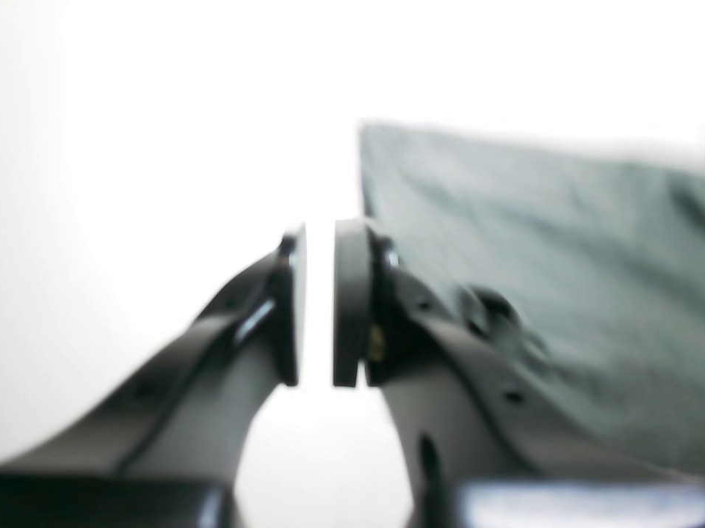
**What's the z-distance of pixel 642,145 from the camera?
1. 316.5 centimetres 2. 161.4 centimetres 3. 82.3 centimetres 4. 42.0 centimetres**
4

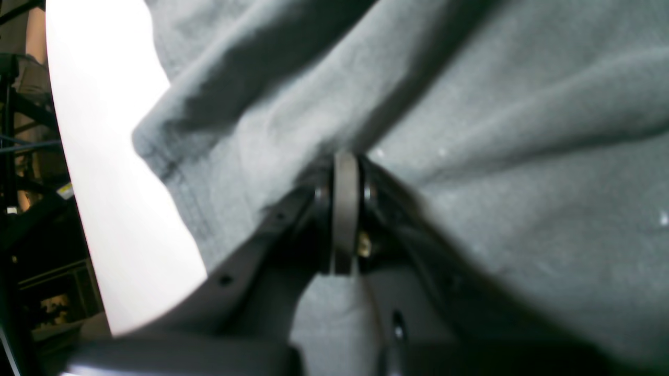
**What's the z-distance of pixel 565,213 from the camera?
1. 34.6 centimetres 2. 9.3 centimetres 3. 14.4 centimetres 4. 22.3 centimetres**
2

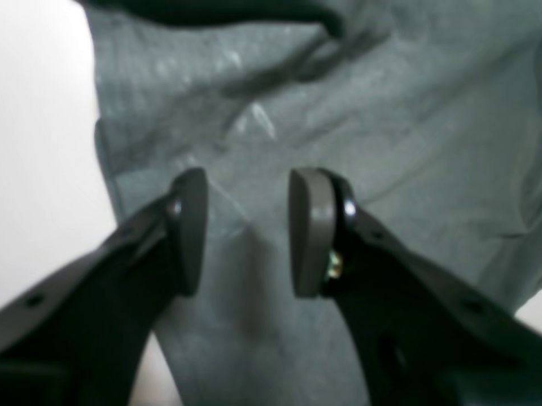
**What's the z-distance of pixel 136,79 from the camera?
1. 9.5 centimetres 2. 6.8 centimetres 3. 4.8 centimetres 4. 13.4 centimetres**
4

